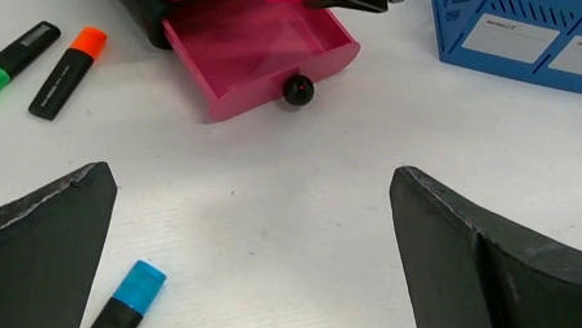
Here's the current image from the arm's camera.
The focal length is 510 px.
How far must I push the gripper forward so the fingertips line up with the blue cap seen at (143, 281)? Round it.
Approx. 2 inches
what depth is the marker seen at (129, 305) at
Round it.
Approx. 14 inches
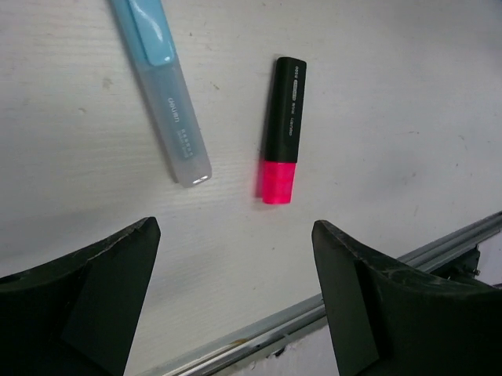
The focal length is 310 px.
How far must I push the gripper forward so the fingertips line up with the blue-capped highlighter seen at (142, 17)? Round it.
Approx. 3 inches
